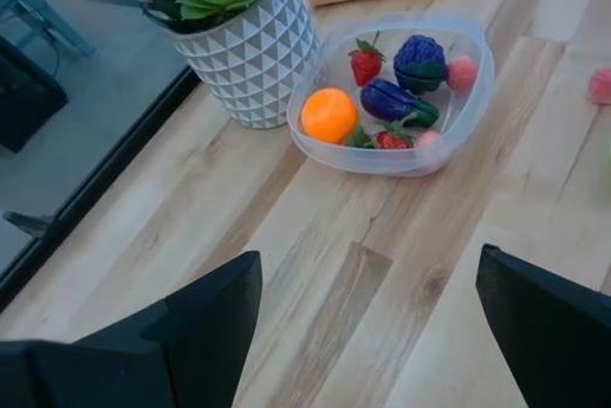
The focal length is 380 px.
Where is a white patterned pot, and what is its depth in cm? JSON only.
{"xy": [247, 57], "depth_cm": 34.6}
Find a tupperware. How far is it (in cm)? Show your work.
Position in the image: (454, 30)
Opposite edges: (293, 94), (491, 94)
Size in pixels = 491 - 293 = 198 px
Physical size ≈ 18.0 cm
Distance = focal length × physical size / size in pixels = 380 × 18.0 / 198 = 34.5 cm
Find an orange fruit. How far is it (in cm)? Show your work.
Position in the image: (329, 111)
Opposite edges: (305, 103), (353, 127)
Size in pixels = √((353 - 305)² + (127 - 103)²) = 54 px
Physical size ≈ 5.0 cm
Distance = focal length × physical size / size in pixels = 380 × 5.0 / 54 = 35.2 cm
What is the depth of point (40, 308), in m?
0.402
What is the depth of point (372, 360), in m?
0.272
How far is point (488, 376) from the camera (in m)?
0.244
